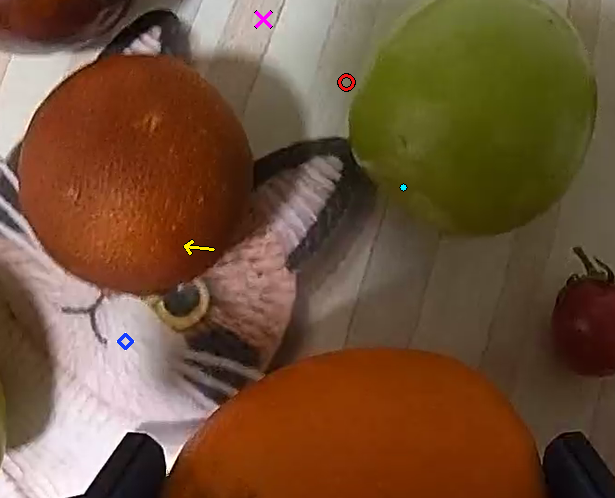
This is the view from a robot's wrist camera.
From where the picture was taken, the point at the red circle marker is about 6 inches away.
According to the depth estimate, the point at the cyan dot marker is 5 inches from the camera.
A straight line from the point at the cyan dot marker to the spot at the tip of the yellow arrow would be 2 inches long.
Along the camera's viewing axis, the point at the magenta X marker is 6 inches out.
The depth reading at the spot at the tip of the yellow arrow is 4 inches.
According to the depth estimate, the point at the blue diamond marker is 6 inches from the camera.
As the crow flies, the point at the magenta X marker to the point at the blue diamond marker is 4 inches.
